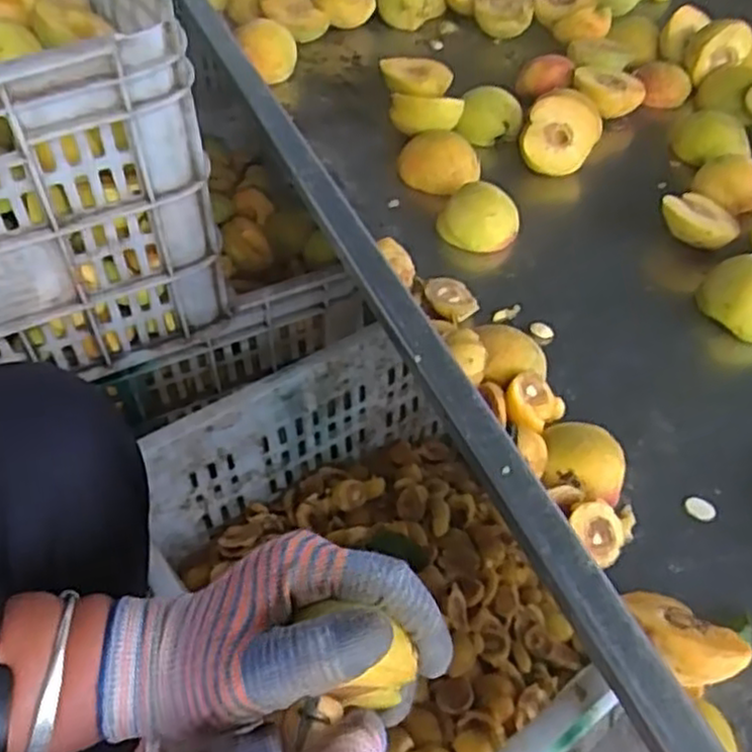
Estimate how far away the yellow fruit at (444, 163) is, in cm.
60.5
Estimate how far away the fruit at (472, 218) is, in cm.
56.0
